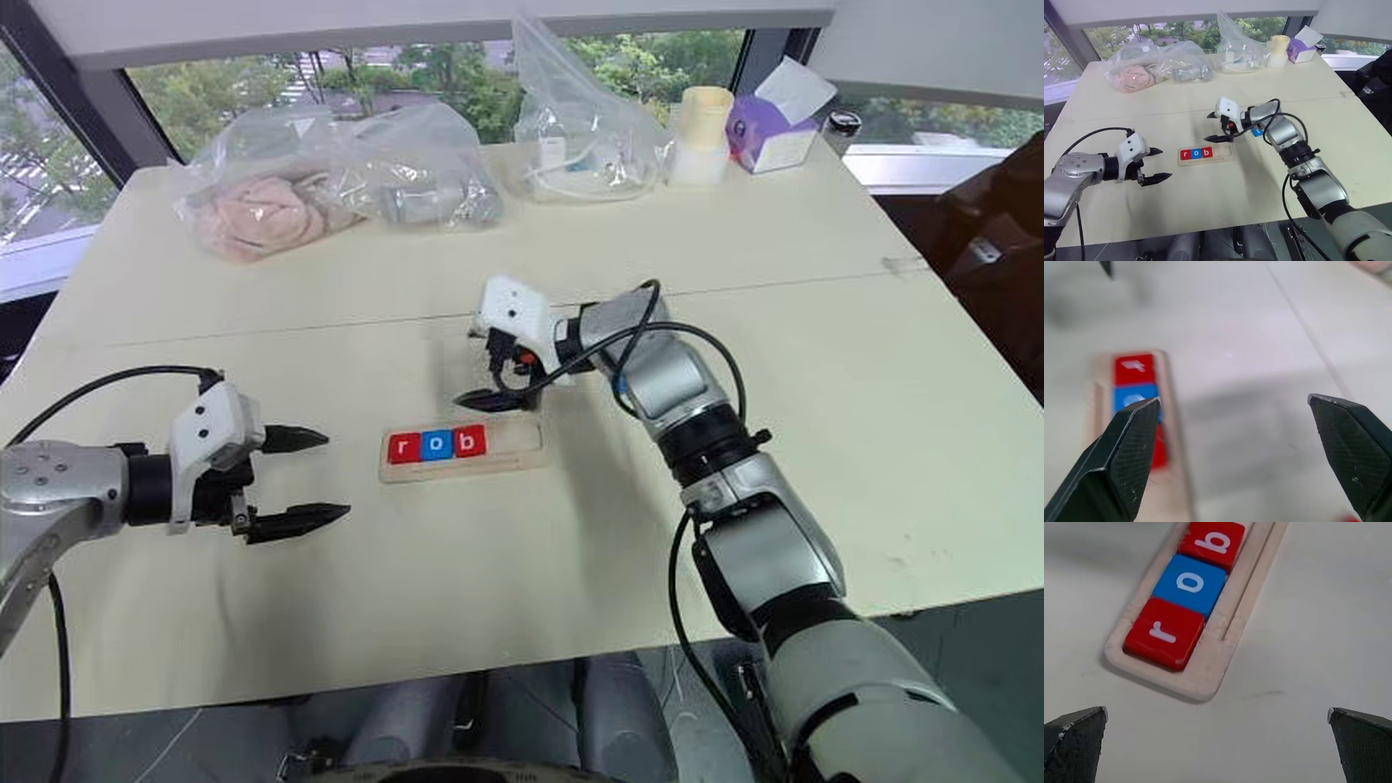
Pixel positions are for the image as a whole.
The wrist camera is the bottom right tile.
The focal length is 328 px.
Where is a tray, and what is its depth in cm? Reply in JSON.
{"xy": [1209, 665], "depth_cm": 15.7}
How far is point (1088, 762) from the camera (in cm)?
8.7
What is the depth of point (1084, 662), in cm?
15.8
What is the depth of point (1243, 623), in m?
0.168
